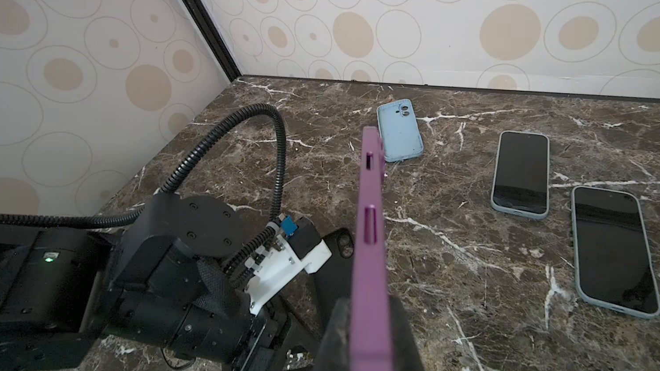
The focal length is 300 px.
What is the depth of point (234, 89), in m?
0.840
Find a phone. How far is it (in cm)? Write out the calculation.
Location: (615, 278)
Opposite edges: (611, 190), (619, 311)
Apparent span = sqrt((619 - 611)^2 + (311 - 190)^2) = 121 px
Real span: about 14.7 cm
Depth = focal length * real span / apparent span = 300 * 14.7 / 121 = 36.4 cm
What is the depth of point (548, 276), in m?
0.356
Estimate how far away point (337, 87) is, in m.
0.732
